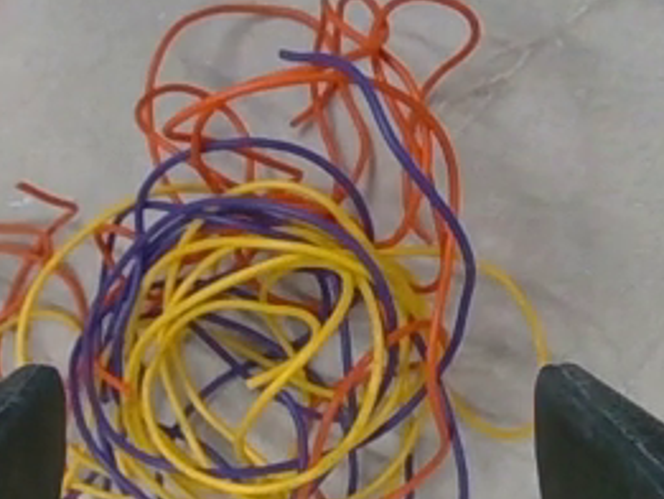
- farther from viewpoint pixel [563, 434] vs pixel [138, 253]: pixel [138, 253]
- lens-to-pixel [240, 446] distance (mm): 235
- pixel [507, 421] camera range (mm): 251
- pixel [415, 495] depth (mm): 254
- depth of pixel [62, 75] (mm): 281
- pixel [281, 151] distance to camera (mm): 261
